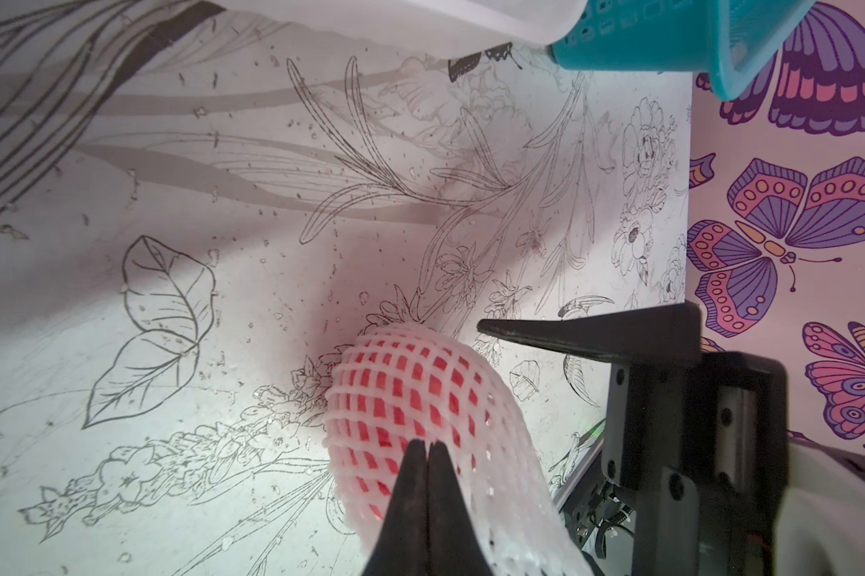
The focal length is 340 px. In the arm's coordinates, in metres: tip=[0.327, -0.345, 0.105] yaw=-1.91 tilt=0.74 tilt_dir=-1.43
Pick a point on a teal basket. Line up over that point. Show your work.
Teal basket: at (713, 24)
Where the gripper would land: (312, 356)
Gap right in the image: about 0.147 m
Gap up in the image: about 0.142 m
Image right, in the arm's axes = (cos(yaw), sin(yaw)) = (cos(-1.91), sin(-1.91)) = (-0.333, -0.943)
Image up, in the arm's axes = (-sin(yaw), cos(yaw)) = (0.943, -0.333)
Move = gap right * image right + gap up * image up = 0.147 * (-0.333, -0.943) + 0.142 * (0.943, -0.333) = (0.085, -0.186) m
New position = tip + move = (0.327, -0.345) + (0.085, -0.186) = (0.412, -0.531) m
Distance to move = sqrt(0.085^2 + (-0.186)^2) = 0.205 m
Lined up before moving (within 0.02 m)? 0.205 >= 0.02, so no
